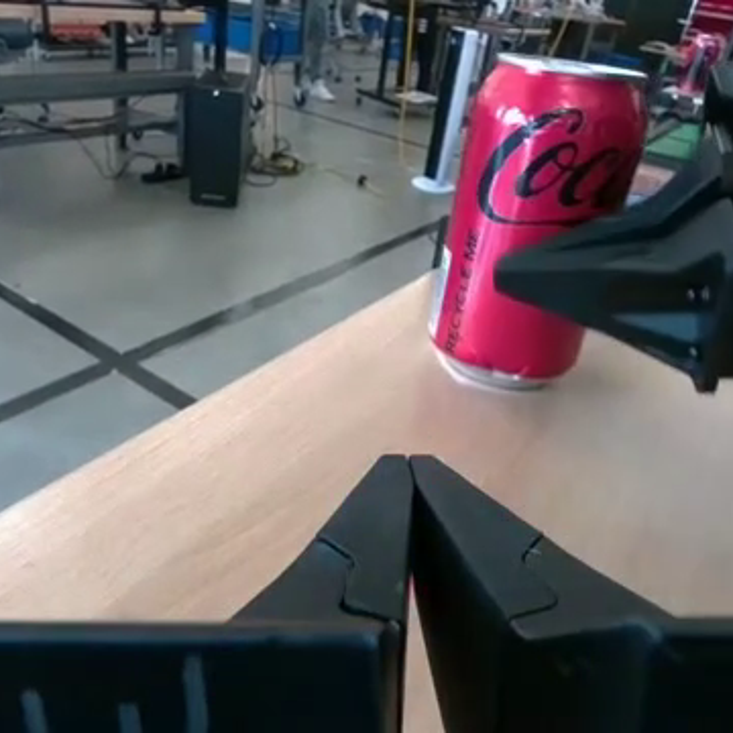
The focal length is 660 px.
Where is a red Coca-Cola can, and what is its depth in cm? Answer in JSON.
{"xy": [556, 119], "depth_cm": 22.0}
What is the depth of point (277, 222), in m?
3.289
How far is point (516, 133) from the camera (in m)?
0.225
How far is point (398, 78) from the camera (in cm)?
529.4
